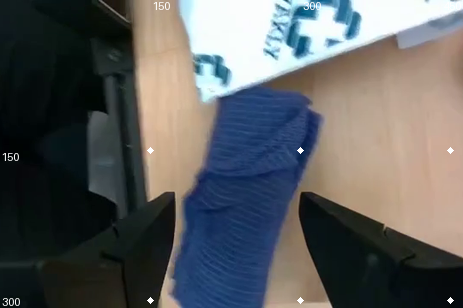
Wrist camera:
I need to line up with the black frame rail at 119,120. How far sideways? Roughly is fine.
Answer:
left: 61 mm
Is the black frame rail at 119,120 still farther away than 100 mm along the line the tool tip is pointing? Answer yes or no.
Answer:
no
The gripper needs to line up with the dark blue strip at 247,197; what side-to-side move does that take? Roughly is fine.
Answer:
right: 4 mm
